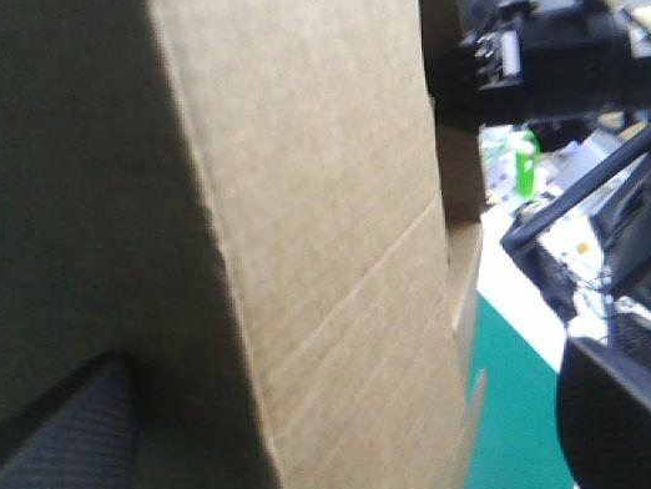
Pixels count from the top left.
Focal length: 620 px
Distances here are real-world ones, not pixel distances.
Tell me the distance between pixel (81, 39) and pixel (159, 179). No need to be exact.

~25 mm

Is pixel (543, 281) nearer the camera than pixel (159, 179) is?

no

Would you say pixel (543, 288) or pixel (81, 39) is farther from the camera?

pixel (543, 288)

please estimate depth for pixel (85, 11)
No need to be exact.

~96 mm

How far from pixel (543, 281) is pixel (543, 288)? No need to be exact.

~24 mm

need distance pixel (85, 11) to pixel (166, 293)
No need to be exact.

~49 mm

Tell me how far into the scene pixel (183, 275) sits, measured from the camera. No need to be exact.

~110 mm

